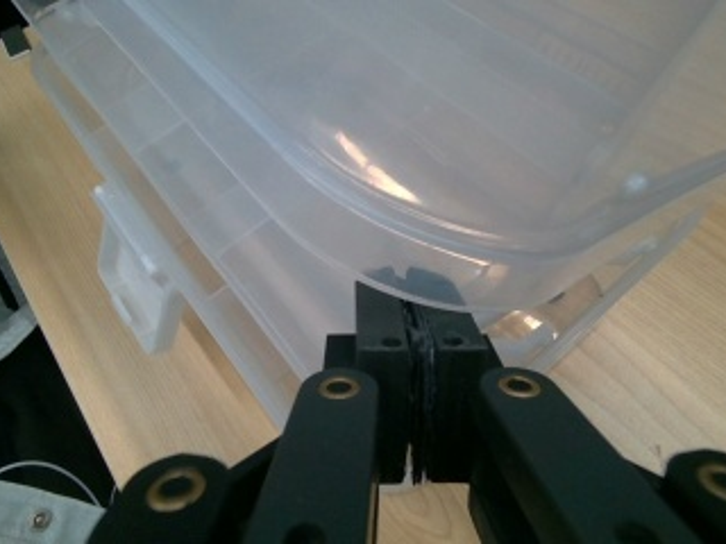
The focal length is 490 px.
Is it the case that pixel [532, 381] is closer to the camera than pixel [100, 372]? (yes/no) Yes
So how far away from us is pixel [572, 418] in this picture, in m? 0.063 m
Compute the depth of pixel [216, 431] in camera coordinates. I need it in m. 0.264 m
